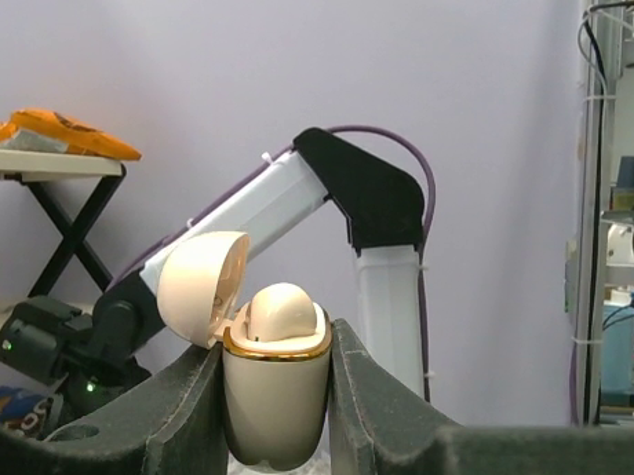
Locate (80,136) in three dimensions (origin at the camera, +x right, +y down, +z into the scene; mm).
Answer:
(-293, -124, 665)

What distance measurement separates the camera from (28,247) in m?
0.851

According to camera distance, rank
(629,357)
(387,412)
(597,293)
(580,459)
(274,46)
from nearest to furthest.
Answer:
(580,459) → (387,412) → (597,293) → (274,46) → (629,357)

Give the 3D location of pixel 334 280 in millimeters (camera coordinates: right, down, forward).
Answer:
(26, 65, 812)

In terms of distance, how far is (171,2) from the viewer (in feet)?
2.644

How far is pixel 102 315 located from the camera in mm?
461

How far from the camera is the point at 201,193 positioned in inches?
32.28

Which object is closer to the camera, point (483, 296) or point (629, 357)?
point (483, 296)

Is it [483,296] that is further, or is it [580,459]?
[483,296]

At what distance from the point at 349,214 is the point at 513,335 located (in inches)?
17.60

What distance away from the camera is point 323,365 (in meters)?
0.110

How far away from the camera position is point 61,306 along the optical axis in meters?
0.516

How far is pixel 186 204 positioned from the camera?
2.703 ft

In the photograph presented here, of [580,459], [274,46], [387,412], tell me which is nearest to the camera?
[580,459]

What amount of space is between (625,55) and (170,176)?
0.651 metres

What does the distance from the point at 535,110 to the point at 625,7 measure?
157 mm

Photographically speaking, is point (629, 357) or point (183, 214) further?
point (629, 357)

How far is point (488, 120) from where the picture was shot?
30.36 inches

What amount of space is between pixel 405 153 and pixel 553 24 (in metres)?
0.262

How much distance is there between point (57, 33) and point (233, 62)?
0.283 m

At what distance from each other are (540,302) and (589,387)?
0.134m

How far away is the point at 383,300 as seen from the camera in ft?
1.556

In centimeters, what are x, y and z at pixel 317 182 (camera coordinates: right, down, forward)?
(0.0, -4.7, 47.0)
